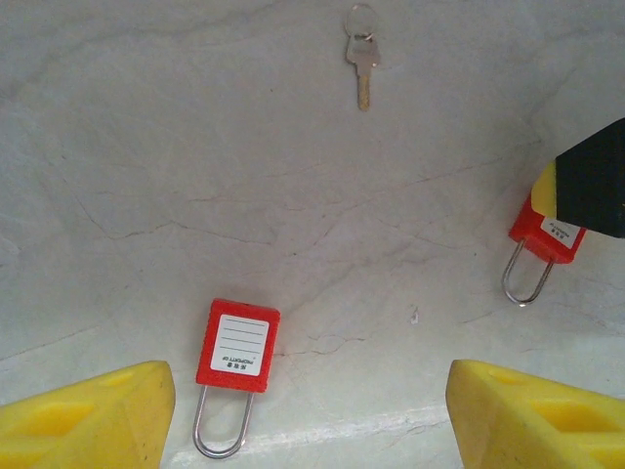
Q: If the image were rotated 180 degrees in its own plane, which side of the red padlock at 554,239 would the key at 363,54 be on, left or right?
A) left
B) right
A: B) right
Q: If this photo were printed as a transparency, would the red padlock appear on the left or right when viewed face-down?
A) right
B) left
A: B) left
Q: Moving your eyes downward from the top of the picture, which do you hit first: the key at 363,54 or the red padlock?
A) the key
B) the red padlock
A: A) the key
